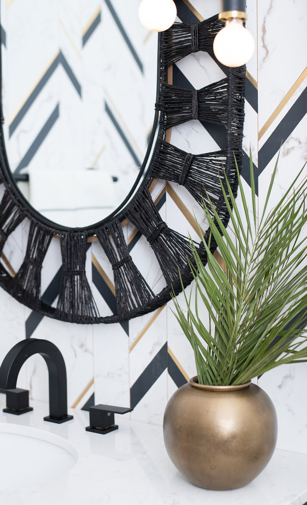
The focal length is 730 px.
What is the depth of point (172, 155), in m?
1.63
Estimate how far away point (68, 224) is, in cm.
182.8
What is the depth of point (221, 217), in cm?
156.1
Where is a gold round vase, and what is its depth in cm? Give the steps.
Position in the image: (219, 433)
Edge pixels: (163, 427), (276, 439)
Span in pixels = √((276 − 163)² + (439 − 427)²) = 114 px
Real span ≈ 21.0 cm
Distance = focal length × real span ÷ span in pixels = 730 × 21.0 ÷ 114 = 134.5 cm
